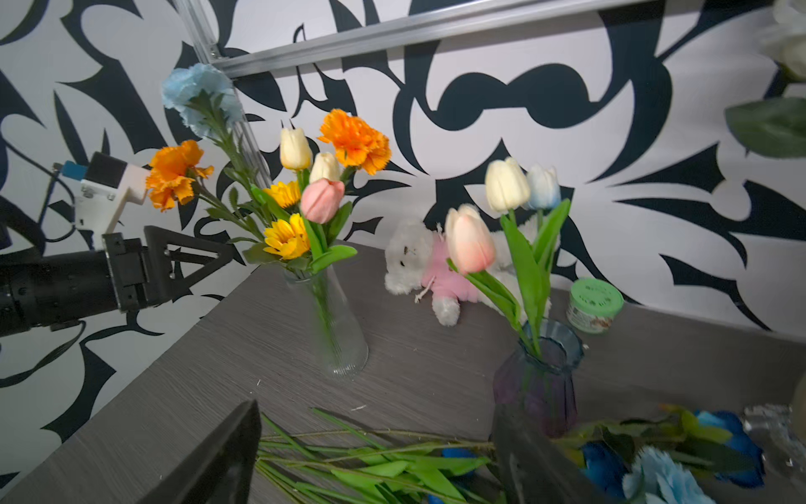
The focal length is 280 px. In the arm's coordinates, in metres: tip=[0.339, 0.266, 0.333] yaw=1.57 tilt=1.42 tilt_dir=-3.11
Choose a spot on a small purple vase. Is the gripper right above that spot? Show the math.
Small purple vase: at (538, 371)
Spot straight below the gripper: below the image
Gap right in the image ~ 0.120 m
Gap up in the image ~ 0.123 m
Image right, in the arm's axes = (cos(yaw), sin(yaw)) = (cos(1.57), sin(1.57)) = (0.001, 1.000)
Image up, in the arm's axes = (-sin(yaw), cos(yaw)) = (-1.000, 0.001)
Move = gap right * image right + gap up * image up = 0.120 * (0.001, 1.000) + 0.123 * (-1.000, 0.001) = (-0.123, 0.120) m
Target = tip + move = (0.339, 0.266) + (-0.123, 0.120) = (0.216, 0.386) m
Length of the move = sqrt((-0.123)**2 + 0.120**2) = 0.172 m
Lined up (within 0.02 m)? 0.172 >= 0.02, so no
